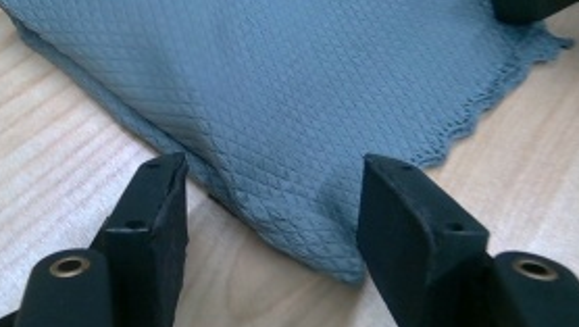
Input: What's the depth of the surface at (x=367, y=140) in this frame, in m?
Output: 0.11 m.
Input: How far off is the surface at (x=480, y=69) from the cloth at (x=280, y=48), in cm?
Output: 6 cm.
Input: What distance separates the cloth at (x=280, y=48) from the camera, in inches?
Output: 5 in.
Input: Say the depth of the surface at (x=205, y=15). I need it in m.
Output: 0.13 m.
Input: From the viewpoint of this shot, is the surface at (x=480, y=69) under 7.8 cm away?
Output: No.
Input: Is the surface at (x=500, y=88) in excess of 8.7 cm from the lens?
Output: Yes.
